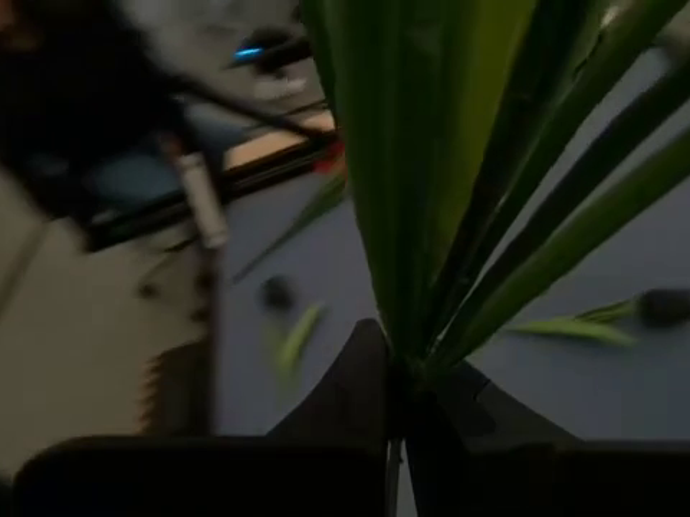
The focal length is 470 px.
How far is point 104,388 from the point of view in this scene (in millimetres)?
1784

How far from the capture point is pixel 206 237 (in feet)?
2.49

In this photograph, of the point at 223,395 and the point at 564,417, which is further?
the point at 223,395

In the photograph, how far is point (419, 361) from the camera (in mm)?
81

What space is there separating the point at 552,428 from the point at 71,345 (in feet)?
7.66

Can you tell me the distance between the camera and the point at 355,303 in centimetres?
56.1

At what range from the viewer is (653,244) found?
18.95 inches

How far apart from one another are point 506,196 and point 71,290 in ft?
8.63

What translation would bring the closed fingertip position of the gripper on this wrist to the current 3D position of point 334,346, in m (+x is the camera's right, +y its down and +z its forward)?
(-0.024, 0.081, 0.419)

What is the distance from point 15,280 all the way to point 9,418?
100.8 centimetres

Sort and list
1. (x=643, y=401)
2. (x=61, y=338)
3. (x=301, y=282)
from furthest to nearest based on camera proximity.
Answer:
(x=61, y=338) → (x=301, y=282) → (x=643, y=401)

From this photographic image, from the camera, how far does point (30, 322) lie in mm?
2235

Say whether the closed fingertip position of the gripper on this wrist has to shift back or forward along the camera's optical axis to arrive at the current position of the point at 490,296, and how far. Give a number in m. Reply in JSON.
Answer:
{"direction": "back", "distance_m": 0.028}

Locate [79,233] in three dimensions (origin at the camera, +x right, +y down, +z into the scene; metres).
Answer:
(-0.471, -0.045, 0.826)

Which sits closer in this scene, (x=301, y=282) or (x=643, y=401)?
(x=643, y=401)

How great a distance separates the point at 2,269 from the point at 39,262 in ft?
0.91

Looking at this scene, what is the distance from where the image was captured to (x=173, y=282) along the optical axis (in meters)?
2.10

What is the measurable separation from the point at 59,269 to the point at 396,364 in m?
2.84

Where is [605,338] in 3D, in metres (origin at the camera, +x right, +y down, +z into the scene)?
(0.239, 0.073, 0.422)

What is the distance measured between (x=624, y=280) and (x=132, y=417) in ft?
5.45

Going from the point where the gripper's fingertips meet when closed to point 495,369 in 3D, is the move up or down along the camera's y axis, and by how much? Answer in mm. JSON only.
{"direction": "down", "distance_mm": 88}

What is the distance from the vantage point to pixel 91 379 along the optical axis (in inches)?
72.33

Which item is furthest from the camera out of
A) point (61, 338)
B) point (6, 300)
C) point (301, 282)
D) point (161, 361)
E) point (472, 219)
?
point (6, 300)

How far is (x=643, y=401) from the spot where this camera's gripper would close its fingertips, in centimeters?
37.8

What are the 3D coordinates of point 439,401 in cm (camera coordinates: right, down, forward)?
(1.4, 2.1, 6.9)

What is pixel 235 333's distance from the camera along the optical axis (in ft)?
1.94

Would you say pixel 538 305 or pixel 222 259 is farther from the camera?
pixel 222 259
